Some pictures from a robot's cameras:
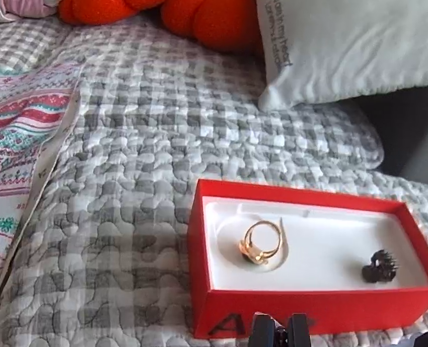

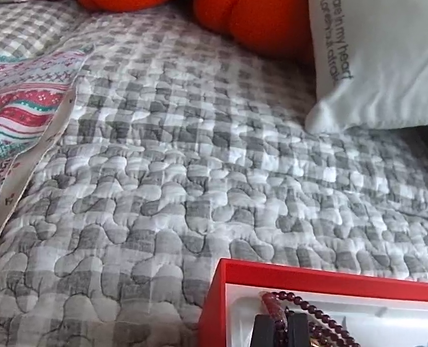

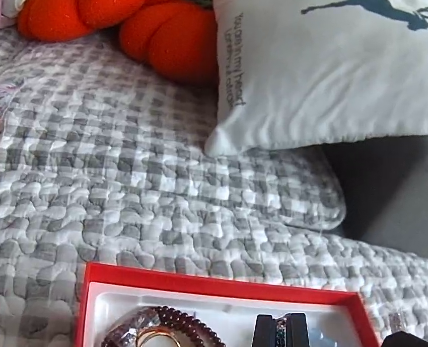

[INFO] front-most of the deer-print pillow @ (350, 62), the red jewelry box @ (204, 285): The red jewelry box.
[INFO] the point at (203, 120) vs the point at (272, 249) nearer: The point at (272, 249).
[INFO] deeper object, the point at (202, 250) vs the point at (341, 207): The point at (341, 207).
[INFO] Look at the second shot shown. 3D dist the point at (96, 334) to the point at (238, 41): 49 centimeters.
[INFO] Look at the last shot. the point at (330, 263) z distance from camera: 34 centimeters.
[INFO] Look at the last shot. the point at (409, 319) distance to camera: 30 centimeters.
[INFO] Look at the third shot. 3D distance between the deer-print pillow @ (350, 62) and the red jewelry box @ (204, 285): 32 centimeters.
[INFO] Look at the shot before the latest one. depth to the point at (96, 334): 17 centimeters.
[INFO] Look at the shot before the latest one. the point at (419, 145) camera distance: 45 centimeters.
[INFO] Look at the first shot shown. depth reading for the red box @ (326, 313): 22 centimeters.
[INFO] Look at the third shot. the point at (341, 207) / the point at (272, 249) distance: 17 centimeters.
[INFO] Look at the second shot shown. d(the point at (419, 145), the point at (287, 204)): 29 centimeters.
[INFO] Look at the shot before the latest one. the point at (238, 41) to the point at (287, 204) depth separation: 27 centimeters.
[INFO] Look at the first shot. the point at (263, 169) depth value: 39 centimeters.
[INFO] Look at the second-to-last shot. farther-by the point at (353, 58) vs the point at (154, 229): 13 centimeters.
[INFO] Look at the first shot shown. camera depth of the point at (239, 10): 60 centimeters.
